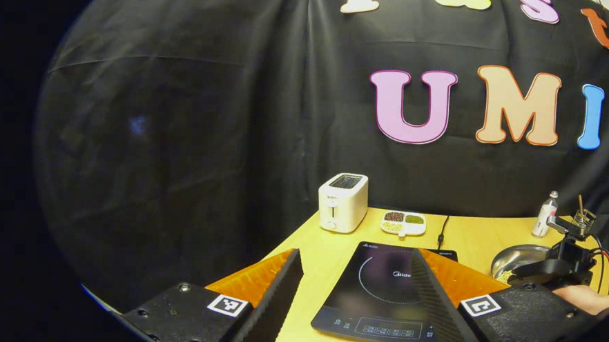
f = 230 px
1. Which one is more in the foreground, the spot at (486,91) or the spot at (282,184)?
the spot at (486,91)
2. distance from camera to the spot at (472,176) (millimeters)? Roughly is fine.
around 622 mm
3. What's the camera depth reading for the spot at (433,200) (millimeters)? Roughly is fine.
around 720 mm
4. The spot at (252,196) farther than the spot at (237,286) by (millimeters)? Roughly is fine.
around 710 mm
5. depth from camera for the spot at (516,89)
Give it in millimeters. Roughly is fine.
around 439 mm
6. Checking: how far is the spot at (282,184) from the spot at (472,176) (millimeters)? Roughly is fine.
around 769 mm
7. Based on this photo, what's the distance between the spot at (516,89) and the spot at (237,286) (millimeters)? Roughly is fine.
around 898 mm
